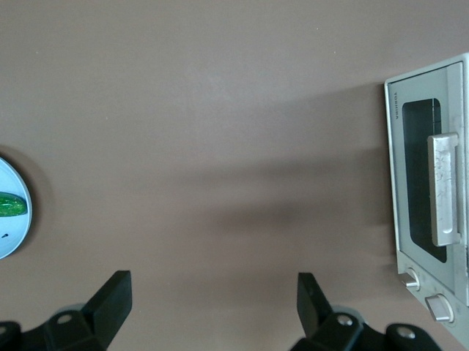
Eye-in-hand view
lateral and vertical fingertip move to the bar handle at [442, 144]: right by 0.240 m, then up by 0.068 m
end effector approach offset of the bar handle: 0.173 m
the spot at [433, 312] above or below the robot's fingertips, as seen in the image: below
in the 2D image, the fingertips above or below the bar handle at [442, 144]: below
